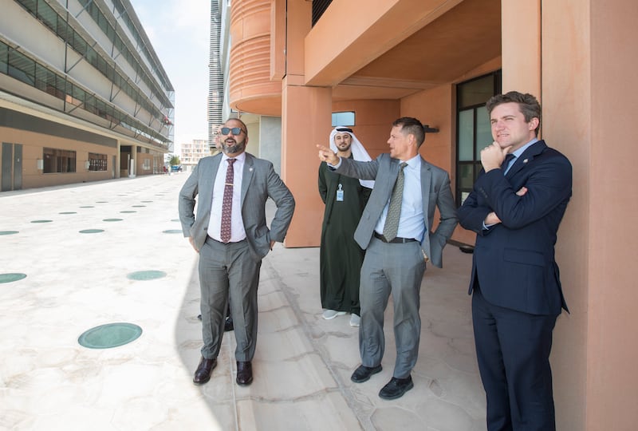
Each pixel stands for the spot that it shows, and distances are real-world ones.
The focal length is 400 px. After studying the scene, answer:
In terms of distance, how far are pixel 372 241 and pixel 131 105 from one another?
45025 mm

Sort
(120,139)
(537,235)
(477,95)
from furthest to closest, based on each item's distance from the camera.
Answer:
1. (120,139)
2. (477,95)
3. (537,235)

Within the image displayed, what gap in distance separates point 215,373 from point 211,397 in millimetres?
325

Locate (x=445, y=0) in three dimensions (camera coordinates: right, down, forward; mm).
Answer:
(1209, -2055, 3871)

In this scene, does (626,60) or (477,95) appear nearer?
(626,60)

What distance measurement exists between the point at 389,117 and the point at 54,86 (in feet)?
71.3

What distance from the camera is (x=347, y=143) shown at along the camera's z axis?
3.83 m

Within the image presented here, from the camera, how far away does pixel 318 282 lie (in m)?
5.51

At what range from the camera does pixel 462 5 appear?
15.7 feet

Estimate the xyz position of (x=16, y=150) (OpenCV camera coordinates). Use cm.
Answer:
(-1553, -333, 2077)

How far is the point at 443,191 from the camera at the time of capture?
281 cm

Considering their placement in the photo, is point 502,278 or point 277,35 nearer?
point 502,278

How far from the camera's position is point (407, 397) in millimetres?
2756

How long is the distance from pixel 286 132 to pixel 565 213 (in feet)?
20.9

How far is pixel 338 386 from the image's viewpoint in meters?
2.88

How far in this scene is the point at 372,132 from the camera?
34.2 feet

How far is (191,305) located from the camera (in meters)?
4.46

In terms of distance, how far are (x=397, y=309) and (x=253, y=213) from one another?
1.22 metres

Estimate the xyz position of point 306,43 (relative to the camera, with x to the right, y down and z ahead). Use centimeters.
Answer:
(-23, -327, 769)

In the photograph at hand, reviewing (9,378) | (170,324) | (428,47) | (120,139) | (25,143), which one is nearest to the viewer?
(9,378)

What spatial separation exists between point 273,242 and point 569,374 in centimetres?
203

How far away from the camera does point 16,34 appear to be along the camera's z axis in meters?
18.8

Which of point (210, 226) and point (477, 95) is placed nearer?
point (210, 226)
